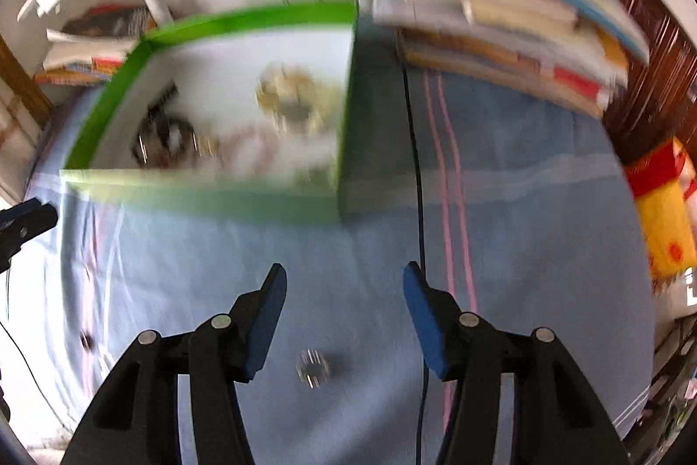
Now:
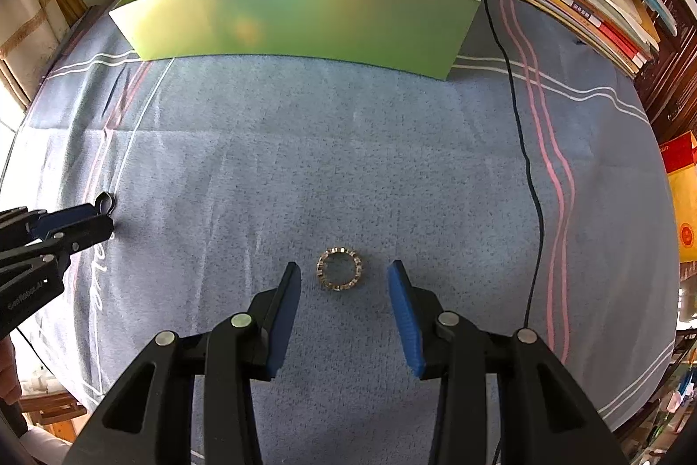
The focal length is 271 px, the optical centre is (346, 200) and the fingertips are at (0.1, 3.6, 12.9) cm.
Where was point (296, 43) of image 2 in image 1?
[204, 212]
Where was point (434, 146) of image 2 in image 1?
[325, 309]
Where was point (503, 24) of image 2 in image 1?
[426, 114]
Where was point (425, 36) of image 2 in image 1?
[303, 210]
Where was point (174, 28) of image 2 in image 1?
[113, 193]
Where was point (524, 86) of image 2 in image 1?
[440, 208]
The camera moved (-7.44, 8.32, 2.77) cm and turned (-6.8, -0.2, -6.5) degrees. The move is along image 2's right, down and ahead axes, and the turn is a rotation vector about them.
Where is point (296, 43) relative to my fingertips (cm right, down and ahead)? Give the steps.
Match in image 1: (204, 212)
Lens distortion: too large to triangulate
Depth ≈ 16.2 cm
Right of the camera ≈ -3.5 cm
Down from the camera ≈ -10.8 cm
Offset = (right, down, depth) - fingertips = (-3.5, -10.8, 16.2) - (0.1, 3.6, 12.9) = (-3.6, -14.4, 3.3) cm
Between the fingers? no
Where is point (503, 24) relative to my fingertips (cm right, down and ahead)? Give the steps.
Match in image 1: (426, 114)
Lens distortion: too large to triangulate
Depth ≈ 19.3 cm
Right of the camera ≈ 15.6 cm
Down from the camera ≈ -17.5 cm
Offset = (right, down, depth) - fingertips = (15.6, -17.5, 19.3) - (0.1, 3.6, 12.9) = (15.5, -21.1, 6.4) cm
Between the fingers? no
